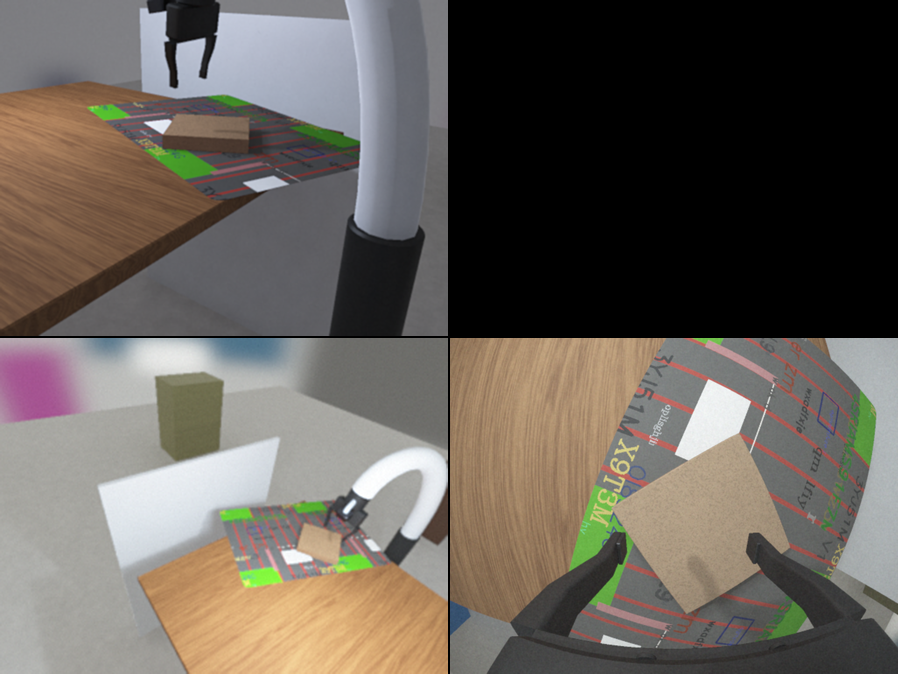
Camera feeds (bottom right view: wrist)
Input: So how far away from us is the point at (780, 464) in this picture (millimetres)? No need to be exact.
Output: The point at (780, 464) appears at a camera distance of 251 mm.
Input: How far away does the box seen at (703, 523) sit from the point where this was shot (millimetres)? No need to be exact.
Output: The camera sees the box seen at (703, 523) at a depth of 222 mm.
Input: Of the point at (866, 587) and the point at (819, 443), which one is farther from the camera?
Output: Of the pair the point at (819, 443) and the point at (866, 587), the one farther out is the point at (866, 587).
